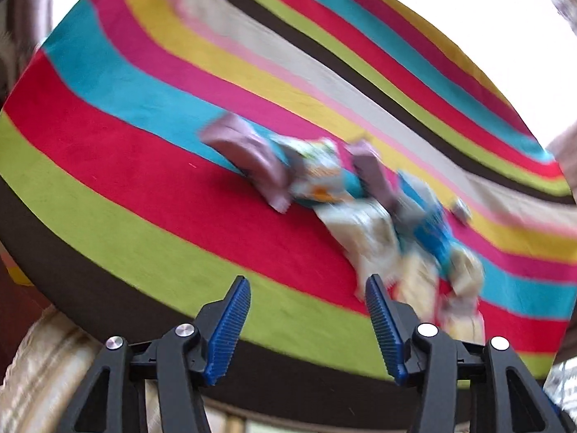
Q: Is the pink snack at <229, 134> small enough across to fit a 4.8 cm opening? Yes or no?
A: yes
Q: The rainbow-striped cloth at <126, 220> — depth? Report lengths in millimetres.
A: 138
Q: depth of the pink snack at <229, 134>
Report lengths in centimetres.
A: 16.9
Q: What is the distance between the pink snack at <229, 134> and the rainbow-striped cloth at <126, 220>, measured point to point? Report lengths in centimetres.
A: 9.5
